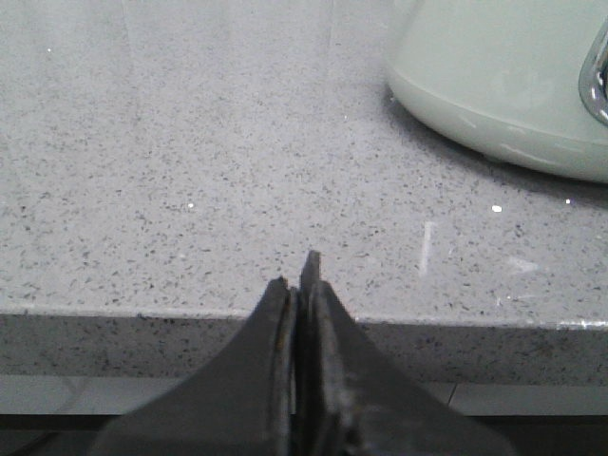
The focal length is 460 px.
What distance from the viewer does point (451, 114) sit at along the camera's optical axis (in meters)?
0.270

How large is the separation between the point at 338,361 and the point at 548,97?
0.209 metres

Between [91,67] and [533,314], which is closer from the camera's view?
[533,314]

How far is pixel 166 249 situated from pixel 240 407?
0.491ft

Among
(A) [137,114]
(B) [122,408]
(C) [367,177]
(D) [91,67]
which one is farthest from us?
(D) [91,67]

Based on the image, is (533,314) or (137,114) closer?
(533,314)

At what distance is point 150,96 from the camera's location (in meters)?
0.344

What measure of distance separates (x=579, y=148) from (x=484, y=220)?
0.060 m

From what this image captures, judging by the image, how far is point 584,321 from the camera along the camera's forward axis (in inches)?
7.25

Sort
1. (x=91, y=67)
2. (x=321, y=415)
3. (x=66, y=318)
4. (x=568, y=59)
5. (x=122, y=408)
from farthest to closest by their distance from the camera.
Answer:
1. (x=91, y=67)
2. (x=568, y=59)
3. (x=122, y=408)
4. (x=66, y=318)
5. (x=321, y=415)

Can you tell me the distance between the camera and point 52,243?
0.201 metres

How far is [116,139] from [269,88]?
13.5cm

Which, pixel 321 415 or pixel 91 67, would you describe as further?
pixel 91 67

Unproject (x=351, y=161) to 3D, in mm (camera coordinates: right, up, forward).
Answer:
(29, 28, 281)

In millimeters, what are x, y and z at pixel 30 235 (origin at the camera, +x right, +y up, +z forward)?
(-120, -12, 205)

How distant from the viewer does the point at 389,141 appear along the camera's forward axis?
1.011 ft

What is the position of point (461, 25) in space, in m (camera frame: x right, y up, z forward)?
(0.084, 0.097, 0.251)

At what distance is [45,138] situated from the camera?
0.915 feet

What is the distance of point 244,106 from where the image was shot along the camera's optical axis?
339mm

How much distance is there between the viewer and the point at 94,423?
0.635 feet

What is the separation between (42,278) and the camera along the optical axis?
18.4 cm

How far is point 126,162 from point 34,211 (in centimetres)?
5.6

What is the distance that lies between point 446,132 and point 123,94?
9.01 inches
